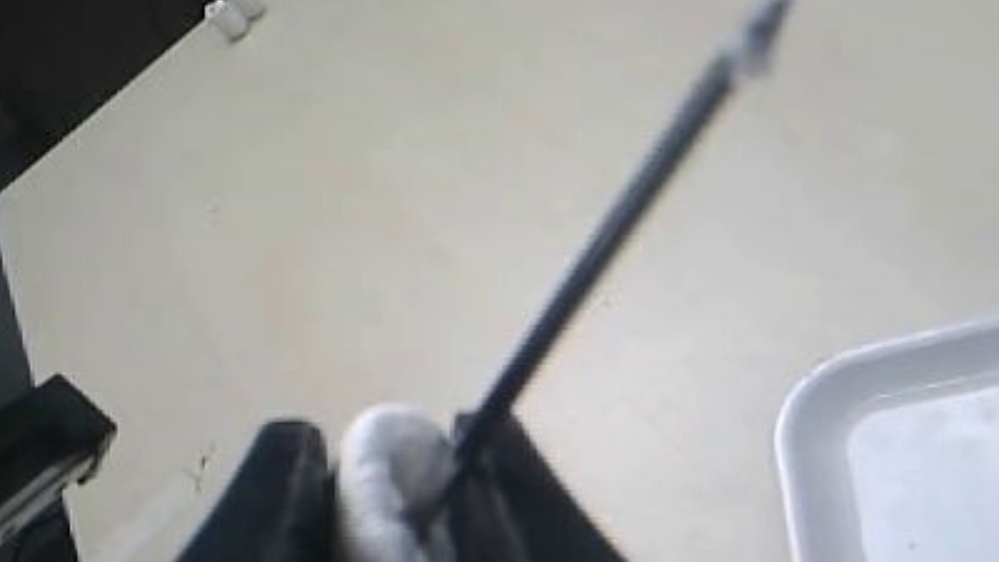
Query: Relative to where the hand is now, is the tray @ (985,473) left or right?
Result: right
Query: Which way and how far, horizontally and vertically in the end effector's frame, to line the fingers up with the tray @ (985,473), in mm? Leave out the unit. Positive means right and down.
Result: [169, 124]
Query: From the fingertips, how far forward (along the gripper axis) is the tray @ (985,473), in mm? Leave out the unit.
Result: 192
